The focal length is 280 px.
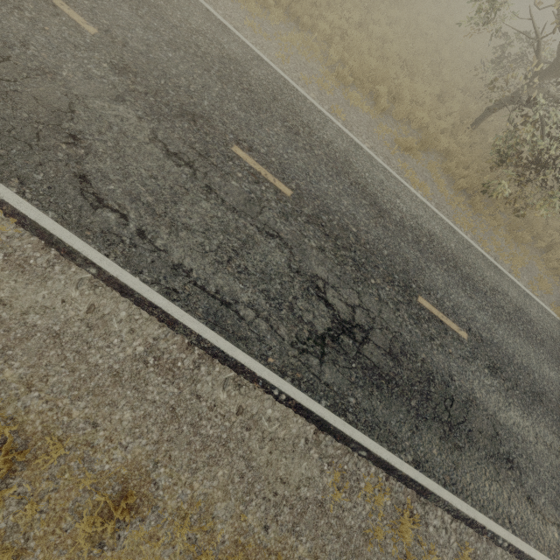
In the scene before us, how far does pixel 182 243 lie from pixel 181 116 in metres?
2.93

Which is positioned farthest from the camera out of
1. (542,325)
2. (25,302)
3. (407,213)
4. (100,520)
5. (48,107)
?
(542,325)

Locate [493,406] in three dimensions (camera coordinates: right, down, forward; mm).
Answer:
(5234, 3106, 6879)

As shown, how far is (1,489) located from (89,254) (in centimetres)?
313

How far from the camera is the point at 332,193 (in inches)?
277

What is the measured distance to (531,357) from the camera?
8227 millimetres

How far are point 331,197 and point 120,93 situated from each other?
4927mm

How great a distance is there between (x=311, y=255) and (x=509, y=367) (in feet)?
21.2

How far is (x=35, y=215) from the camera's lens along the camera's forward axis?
4309mm

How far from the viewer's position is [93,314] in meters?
4.31

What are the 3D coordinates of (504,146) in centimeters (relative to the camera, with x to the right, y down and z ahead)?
(734, -436, 916)

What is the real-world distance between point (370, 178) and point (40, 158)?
7.41 m

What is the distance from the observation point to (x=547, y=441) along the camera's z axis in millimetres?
7270

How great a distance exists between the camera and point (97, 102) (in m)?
5.24

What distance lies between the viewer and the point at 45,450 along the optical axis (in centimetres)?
361

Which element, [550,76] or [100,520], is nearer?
[100,520]

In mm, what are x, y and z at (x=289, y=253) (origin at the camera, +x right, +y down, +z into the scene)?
(193, -562, 5895)

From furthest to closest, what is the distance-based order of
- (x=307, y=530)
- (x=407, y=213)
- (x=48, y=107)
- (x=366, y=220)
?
(x=407, y=213)
(x=366, y=220)
(x=48, y=107)
(x=307, y=530)

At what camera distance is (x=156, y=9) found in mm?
6715

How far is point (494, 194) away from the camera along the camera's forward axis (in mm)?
9141

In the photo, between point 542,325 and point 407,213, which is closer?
point 407,213

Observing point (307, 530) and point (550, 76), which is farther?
point (550, 76)

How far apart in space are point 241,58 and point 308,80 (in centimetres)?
236
